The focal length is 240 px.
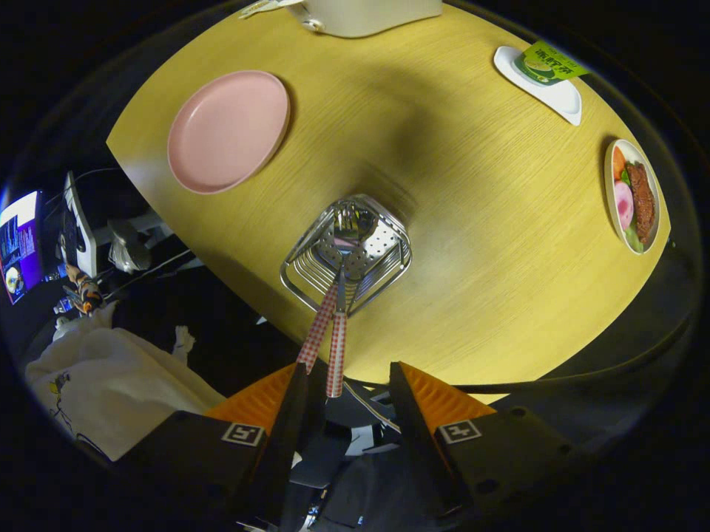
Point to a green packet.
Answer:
(551, 63)

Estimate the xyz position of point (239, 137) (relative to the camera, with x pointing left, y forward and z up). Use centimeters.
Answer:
(14.1, 23.7, 18.6)

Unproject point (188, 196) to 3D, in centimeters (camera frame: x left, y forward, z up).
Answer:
(24.7, 28.7, 12.2)

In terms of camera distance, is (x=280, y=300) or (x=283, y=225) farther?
(x=280, y=300)

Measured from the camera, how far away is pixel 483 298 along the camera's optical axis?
10.81 inches

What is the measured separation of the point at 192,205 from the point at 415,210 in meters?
0.310

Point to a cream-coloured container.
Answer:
(373, 15)

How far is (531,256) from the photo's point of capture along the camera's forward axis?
24.2cm

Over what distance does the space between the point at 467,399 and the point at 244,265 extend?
0.318 m

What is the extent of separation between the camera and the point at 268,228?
28.8cm

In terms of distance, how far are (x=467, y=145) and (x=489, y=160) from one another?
0.101 ft

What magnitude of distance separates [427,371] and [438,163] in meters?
0.335

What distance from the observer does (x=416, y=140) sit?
21.8cm

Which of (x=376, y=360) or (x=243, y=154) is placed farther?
(x=376, y=360)

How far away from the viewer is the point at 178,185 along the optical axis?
0.927 ft

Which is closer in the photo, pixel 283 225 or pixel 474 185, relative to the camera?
pixel 474 185

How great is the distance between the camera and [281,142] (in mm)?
241

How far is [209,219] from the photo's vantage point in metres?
0.297

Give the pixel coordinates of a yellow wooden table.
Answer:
[462, 244]

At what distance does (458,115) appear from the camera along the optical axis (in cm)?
19.7
